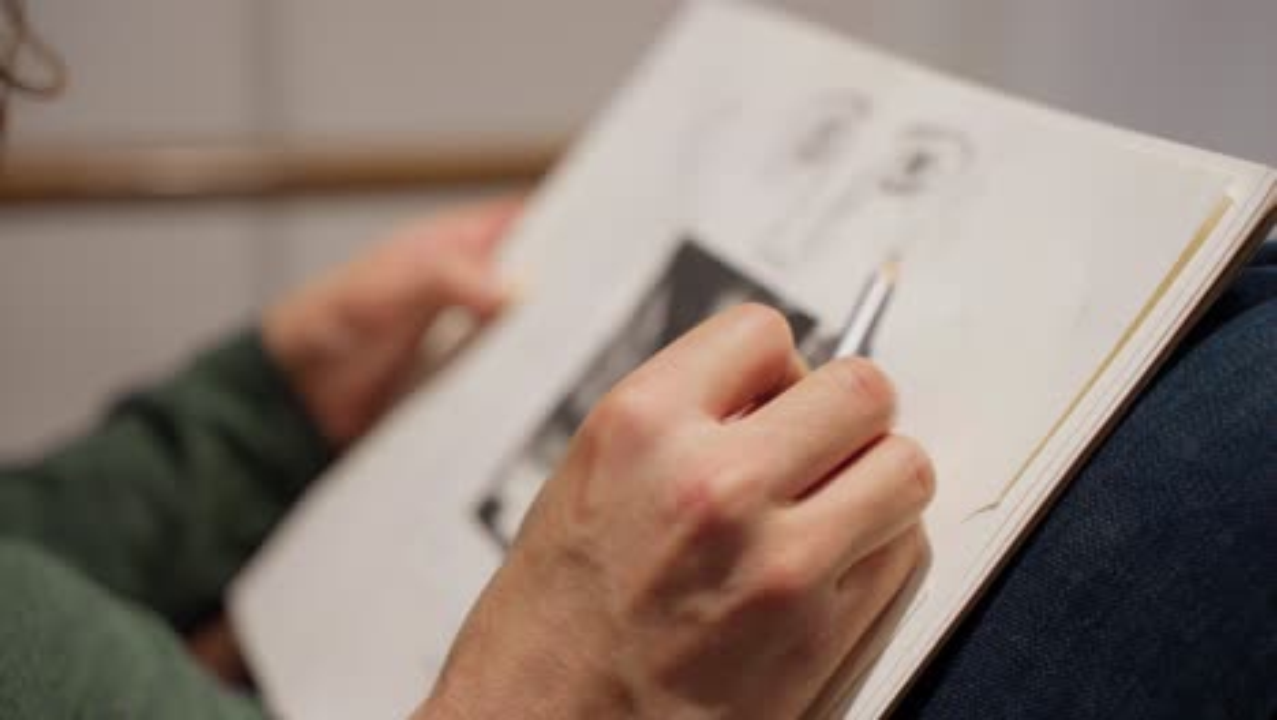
Width-wise, the pencil comes in at 0.008 meters.
The z-distance from the camera to the pencil is 0.581 meters.
